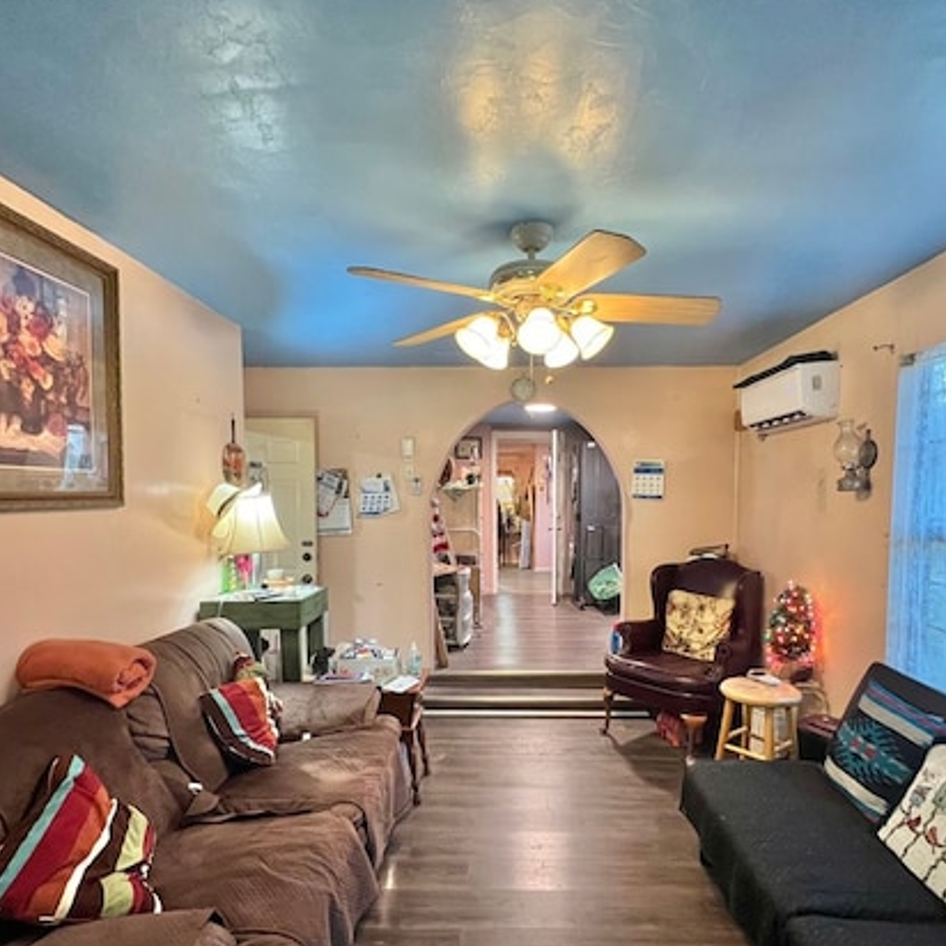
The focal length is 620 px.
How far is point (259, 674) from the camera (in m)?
2.791
